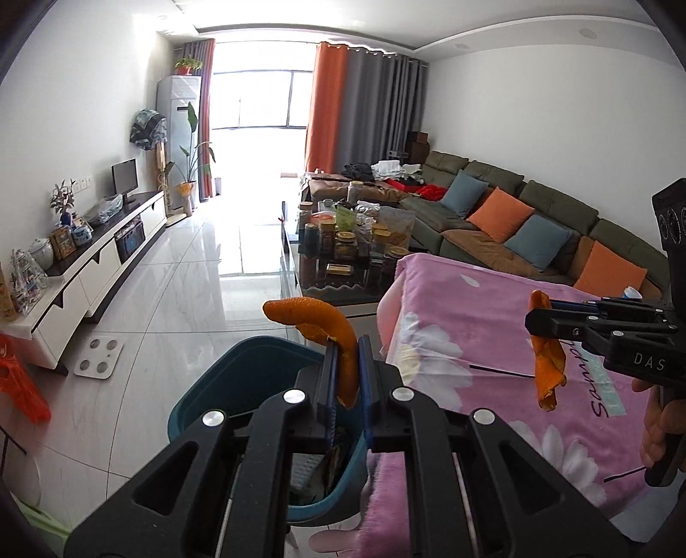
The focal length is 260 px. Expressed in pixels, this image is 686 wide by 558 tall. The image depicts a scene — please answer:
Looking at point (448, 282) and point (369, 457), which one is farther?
point (448, 282)

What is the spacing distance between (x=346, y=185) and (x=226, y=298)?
59.61 inches

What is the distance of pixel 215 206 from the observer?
9.777 feet

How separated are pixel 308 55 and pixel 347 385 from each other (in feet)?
13.526

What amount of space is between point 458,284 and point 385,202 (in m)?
2.095

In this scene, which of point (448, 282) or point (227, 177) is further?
point (227, 177)

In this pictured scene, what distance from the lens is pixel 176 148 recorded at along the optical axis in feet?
7.502

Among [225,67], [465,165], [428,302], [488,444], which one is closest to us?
[488,444]

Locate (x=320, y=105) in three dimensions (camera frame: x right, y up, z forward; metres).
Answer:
(-0.326, 2.249, 2.933)

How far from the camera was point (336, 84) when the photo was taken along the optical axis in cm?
279.8

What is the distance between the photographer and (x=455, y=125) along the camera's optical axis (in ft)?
8.610

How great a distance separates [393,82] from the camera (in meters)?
2.928

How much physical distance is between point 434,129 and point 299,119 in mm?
2086

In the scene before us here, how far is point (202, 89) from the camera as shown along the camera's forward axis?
7.546 ft

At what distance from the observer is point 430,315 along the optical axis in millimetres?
309

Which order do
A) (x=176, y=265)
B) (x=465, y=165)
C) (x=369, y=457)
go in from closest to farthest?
(x=369, y=457) → (x=176, y=265) → (x=465, y=165)

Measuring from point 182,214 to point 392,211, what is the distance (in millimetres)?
2565

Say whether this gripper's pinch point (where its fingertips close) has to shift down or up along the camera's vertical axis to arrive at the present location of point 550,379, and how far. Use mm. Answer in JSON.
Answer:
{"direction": "down", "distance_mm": 27}

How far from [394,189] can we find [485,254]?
1.335 meters

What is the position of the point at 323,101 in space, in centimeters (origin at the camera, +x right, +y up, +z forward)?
(-28.6, 230.5, 290.6)

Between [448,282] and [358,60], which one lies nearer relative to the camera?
[448,282]

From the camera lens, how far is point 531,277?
3.892ft

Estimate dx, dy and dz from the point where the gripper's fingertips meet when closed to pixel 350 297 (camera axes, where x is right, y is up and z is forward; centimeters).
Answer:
(1.5, -3.5, 74.3)

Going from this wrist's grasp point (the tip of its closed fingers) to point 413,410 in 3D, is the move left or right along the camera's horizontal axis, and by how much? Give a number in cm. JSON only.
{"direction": "right", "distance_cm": 2.0}

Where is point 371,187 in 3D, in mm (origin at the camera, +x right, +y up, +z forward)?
(254, 888, 2511)

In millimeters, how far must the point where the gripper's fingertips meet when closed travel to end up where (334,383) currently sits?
40

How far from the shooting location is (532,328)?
0.141 m
